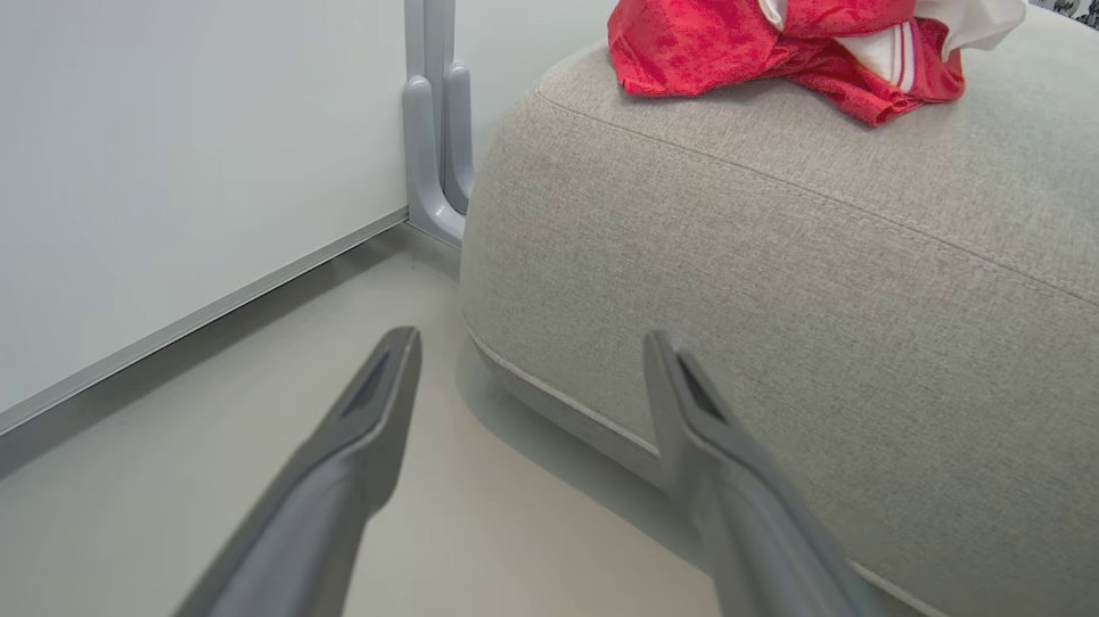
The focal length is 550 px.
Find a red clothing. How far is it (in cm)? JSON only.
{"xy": [694, 40], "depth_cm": 33.7}
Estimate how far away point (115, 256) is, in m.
0.45
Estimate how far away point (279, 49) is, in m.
0.49
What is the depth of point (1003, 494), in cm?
28.3
